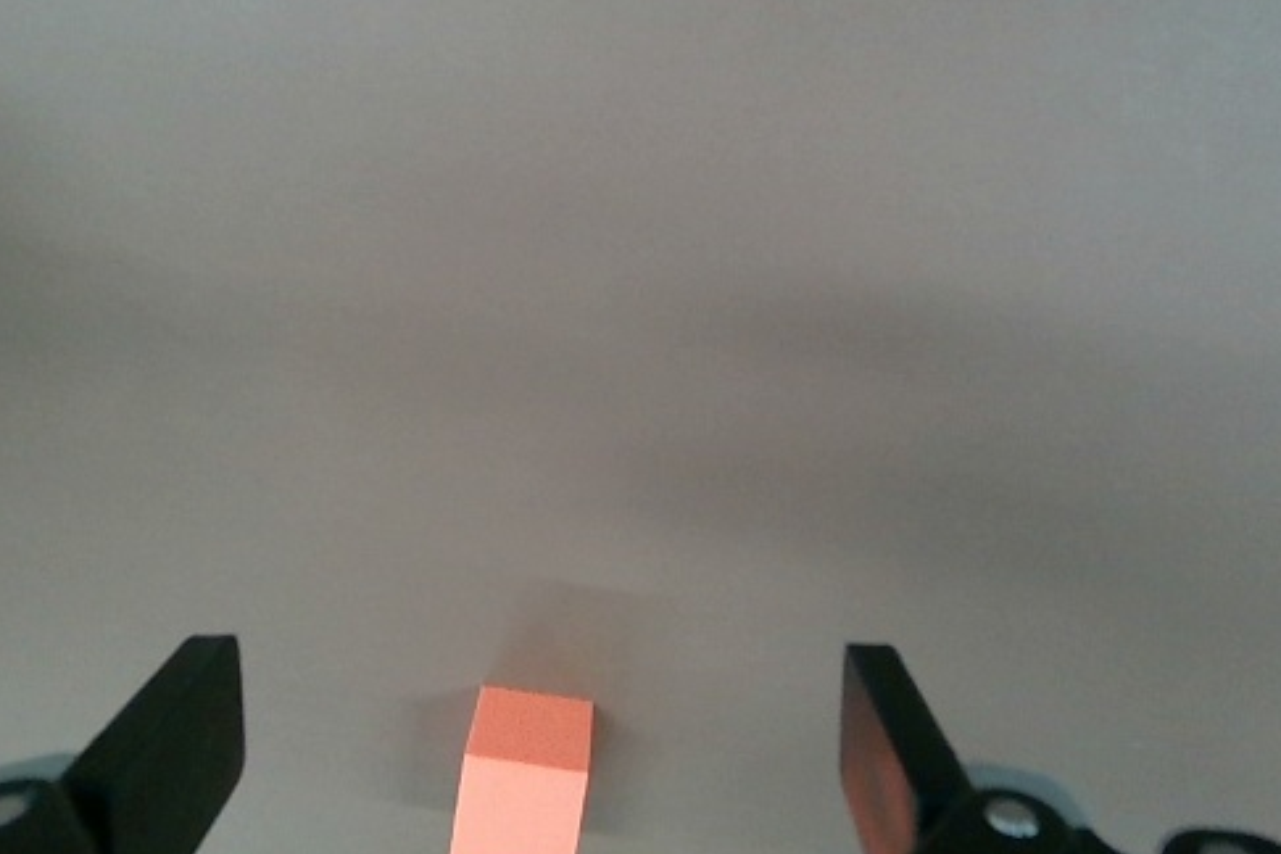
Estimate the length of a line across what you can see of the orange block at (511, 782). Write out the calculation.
True size ≈ 5.8 cm
Opposite edges: (463, 775), (583, 793)
Size in pixels = √((583 − 463)² + (793 − 775)²) = 121 px
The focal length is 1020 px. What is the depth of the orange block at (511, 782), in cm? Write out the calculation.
Depth = focal length × true size / size in pixels = 1020 × 5.8 / 121 = 48.9 cm
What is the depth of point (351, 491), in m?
0.512
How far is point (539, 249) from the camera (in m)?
0.484
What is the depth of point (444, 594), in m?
0.526
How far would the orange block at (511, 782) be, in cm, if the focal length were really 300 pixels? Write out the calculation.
Depth = focal length × true size / size in pixels = 300 × 5.8 / 121 = 14.4 cm
